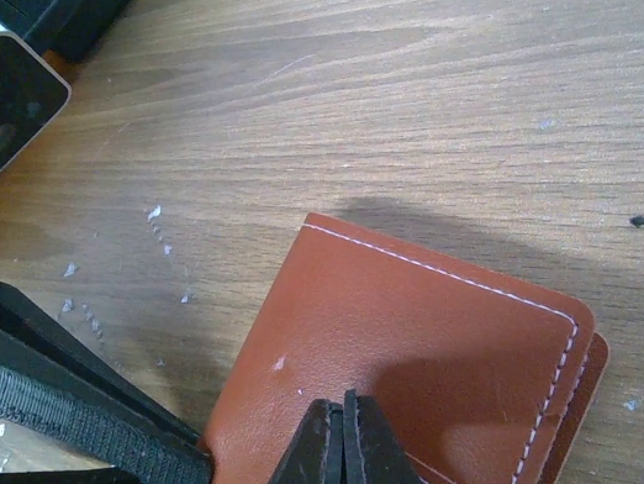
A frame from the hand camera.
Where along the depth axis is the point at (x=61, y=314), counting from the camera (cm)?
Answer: 18.6 centimeters
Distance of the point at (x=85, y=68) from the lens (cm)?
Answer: 24.4 centimeters
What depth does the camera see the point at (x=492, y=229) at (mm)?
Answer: 117 millimeters
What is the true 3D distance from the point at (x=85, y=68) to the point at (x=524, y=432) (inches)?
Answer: 9.9 inches
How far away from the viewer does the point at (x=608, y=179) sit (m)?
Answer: 0.108 meters
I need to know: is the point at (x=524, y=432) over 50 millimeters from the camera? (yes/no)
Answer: yes
